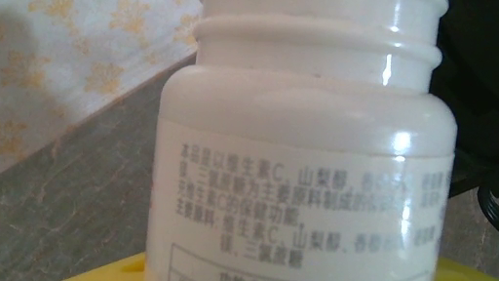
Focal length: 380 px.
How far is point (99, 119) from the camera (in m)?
0.525
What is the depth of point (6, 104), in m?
0.463
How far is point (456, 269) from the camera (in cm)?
6.8
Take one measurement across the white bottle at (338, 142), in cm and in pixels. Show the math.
Physical size ≈ 4.5 cm
Opposite edges: (158, 125), (453, 153)
Apparent size = √((453 − 158)² + (153 − 125)²) = 296 px
